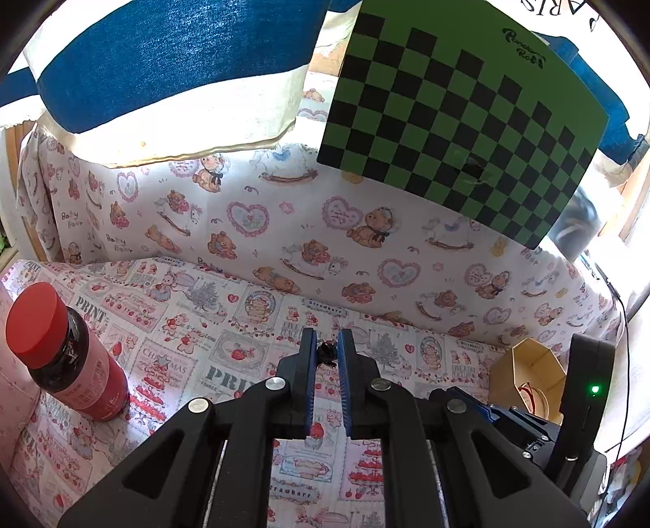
### For this image, determine the depth of pixel (146,178).
Roughly 16.7 cm.

### For this image, determine the depth of pixel (235,394).
Roughly 15.5 cm.

### For this image, determine the depth of pixel (114,298).
Roughly 17.7 cm.

### For this image, determine the depth of pixel (321,321).
Roughly 22.3 cm.

